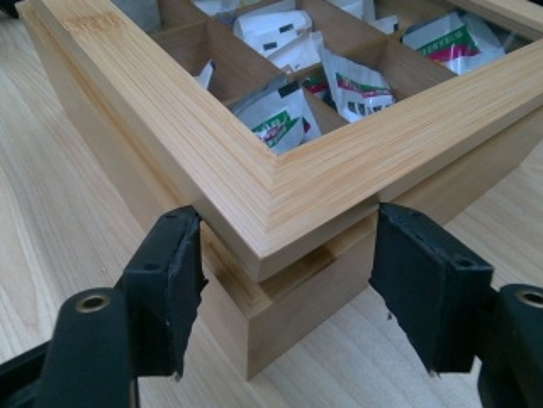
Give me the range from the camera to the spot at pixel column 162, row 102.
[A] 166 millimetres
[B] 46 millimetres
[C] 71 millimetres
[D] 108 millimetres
D
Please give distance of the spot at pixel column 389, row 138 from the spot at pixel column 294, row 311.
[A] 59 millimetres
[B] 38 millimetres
A
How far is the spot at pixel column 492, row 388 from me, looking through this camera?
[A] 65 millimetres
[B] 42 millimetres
A
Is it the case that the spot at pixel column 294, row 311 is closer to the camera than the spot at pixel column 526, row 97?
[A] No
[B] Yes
B
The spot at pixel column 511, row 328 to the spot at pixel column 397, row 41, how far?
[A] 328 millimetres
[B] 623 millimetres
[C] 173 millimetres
C
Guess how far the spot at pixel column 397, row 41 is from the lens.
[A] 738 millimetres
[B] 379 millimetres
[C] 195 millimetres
C
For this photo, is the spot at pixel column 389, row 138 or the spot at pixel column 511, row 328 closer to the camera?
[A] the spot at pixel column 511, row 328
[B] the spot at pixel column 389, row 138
A
